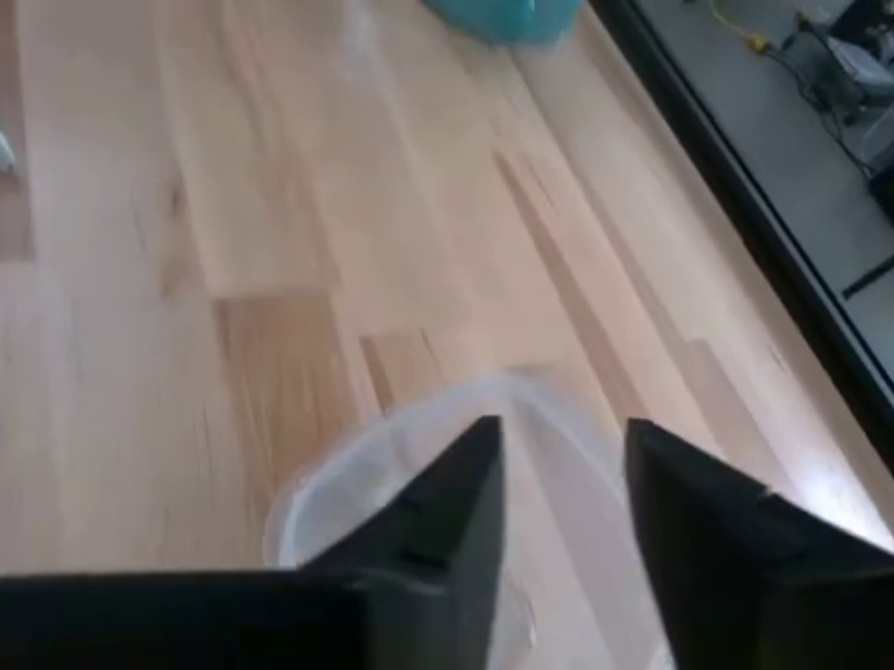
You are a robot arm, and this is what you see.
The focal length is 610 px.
What's the approach distance from the fingertips to the container @ (576, 616)? In inches, please. Roughly is fine.
Answer: Along the tool axis, the container @ (576, 616) sits beyond the tool tip by 2 inches.
Is the container @ (576, 616) sitting left or right of the fingertips?
Answer: With respect to the fingers, the container @ (576, 616) is located on the right.
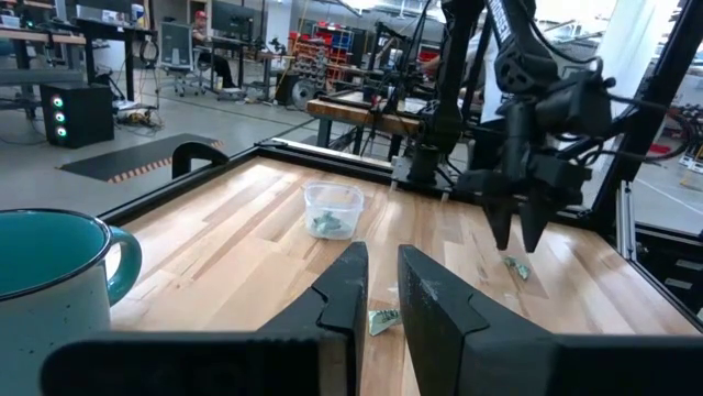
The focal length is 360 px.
What's the approach distance from the fingertips to the container @ (331, 227)? In inches, please. Roughly is fine.
Answer: Along the tool axis, the container @ (331, 227) sits beyond the tool tip by 14 inches.
Is the container @ (331, 227) sitting left or right of the fingertips?
Answer: With respect to the fingers, the container @ (331, 227) is located on the left.
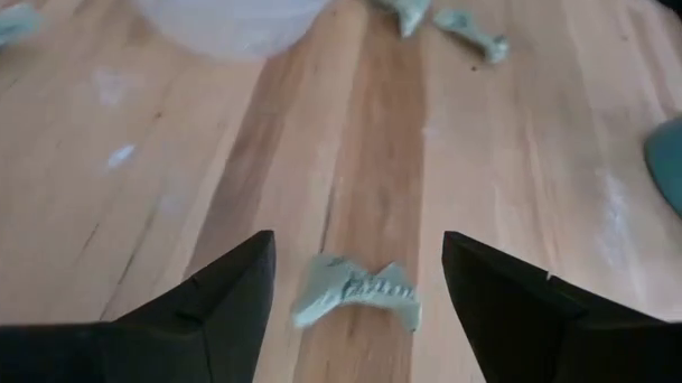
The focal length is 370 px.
What's the approach distance from the fingertips to the container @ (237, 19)? In inches, please. Roughly is fine.
Answer: Along the tool axis, the container sits beyond the tool tip by 3 inches.
Is the container sitting left or right of the fingertips?
Answer: With respect to the fingers, the container is located on the left.
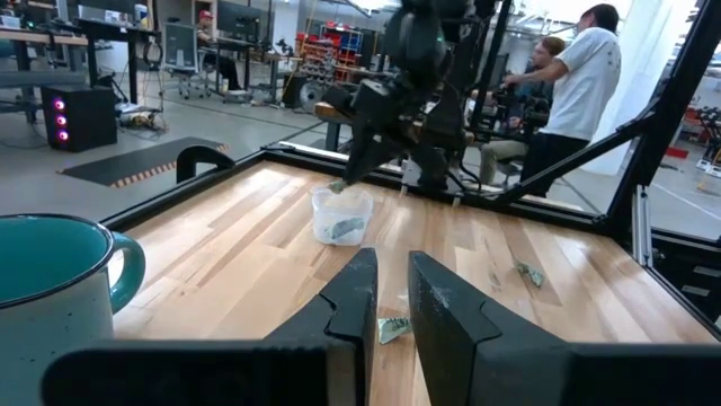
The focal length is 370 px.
What's the approach distance from the fingertips to the teal mug? In inches, please. Roughly is fine.
Answer: Along the tool axis, the teal mug sits beyond the tool tip by 3 inches.
Is the teal mug sitting left or right of the fingertips?
Answer: With respect to the fingers, the teal mug is located on the left.
